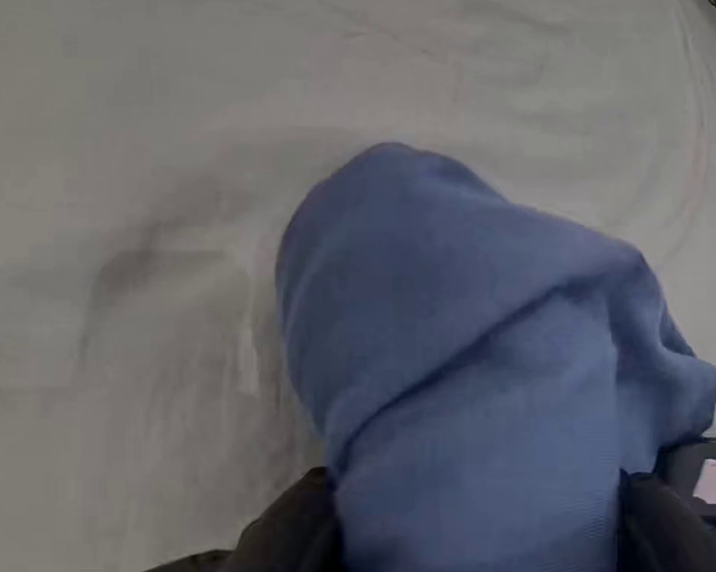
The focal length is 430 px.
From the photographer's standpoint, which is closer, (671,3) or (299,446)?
(299,446)

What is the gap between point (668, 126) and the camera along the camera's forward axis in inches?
10.59

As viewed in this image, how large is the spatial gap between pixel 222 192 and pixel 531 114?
0.161m

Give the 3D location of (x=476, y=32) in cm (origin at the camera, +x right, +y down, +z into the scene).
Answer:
(5.8, -14.3, 20.6)

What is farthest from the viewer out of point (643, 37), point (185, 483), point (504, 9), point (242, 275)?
point (643, 37)

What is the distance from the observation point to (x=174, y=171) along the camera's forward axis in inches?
5.07

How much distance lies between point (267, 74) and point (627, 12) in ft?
1.372

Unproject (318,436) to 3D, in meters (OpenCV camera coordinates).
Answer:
(-0.013, 0.043, 0.122)

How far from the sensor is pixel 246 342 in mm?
121

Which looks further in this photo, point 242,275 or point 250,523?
point 242,275

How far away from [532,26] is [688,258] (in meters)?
0.190

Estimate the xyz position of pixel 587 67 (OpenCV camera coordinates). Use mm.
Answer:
(151, -157, 243)

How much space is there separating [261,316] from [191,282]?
23 mm

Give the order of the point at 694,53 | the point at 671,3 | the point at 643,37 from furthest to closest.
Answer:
the point at 671,3, the point at 694,53, the point at 643,37

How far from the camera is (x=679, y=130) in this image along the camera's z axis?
277 mm

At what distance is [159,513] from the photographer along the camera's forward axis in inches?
3.96

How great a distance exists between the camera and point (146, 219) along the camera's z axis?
0.398ft

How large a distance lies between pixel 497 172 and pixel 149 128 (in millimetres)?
140

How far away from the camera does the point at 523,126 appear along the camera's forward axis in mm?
194

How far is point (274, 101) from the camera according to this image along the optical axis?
5.85 inches

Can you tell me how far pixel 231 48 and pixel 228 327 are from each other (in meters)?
0.106

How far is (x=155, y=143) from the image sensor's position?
0.129m

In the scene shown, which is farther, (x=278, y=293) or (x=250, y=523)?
(x=278, y=293)
